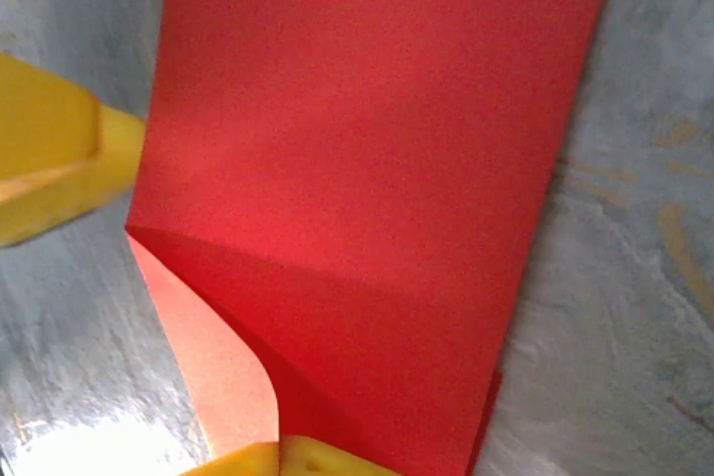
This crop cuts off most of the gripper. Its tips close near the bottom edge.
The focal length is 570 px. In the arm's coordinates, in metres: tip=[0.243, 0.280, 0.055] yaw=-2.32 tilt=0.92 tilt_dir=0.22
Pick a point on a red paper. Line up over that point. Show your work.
Red paper: at (369, 71)
Going straight down, the gripper lands at: (405, 423)
Offset right in the picture ≈ -0.004 m
Offset up in the picture ≈ 0.073 m
Picture right, in the arm's axes = (cos(yaw), sin(yaw)) = (cos(-2.32), sin(-2.32)) = (-0.681, -0.732)
Picture up, in the arm's axes = (-sin(yaw), cos(yaw)) = (0.732, -0.681)
Move = offset right × picture right + offset up × picture up = -0.004 × (-0.681, -0.732) + 0.073 × (0.732, -0.681) = (0.056, -0.047) m
Goal = tip + move = (0.243, 0.280) + (0.056, -0.047) = (0.299, 0.233) m
Length of the move = √(0.056² + (-0.047)²) = 0.073 m
Lined up before the move (within 0.02 m)? 0.073 ≥ 0.02, so no
